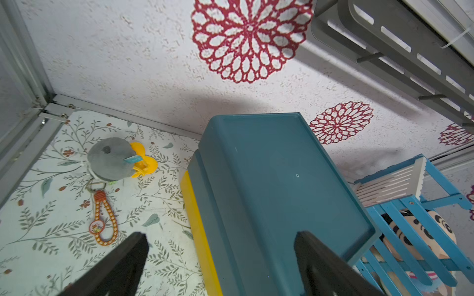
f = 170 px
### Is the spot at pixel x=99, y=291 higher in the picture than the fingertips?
No.

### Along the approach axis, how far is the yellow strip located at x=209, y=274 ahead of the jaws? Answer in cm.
8.9 centimetres more.

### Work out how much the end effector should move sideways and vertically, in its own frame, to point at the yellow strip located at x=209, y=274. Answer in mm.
Move the gripper 25 millimetres left and 207 millimetres down.

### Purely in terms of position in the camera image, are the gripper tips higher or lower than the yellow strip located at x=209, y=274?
In the camera image, the gripper tips appear higher than the yellow strip located at x=209, y=274.

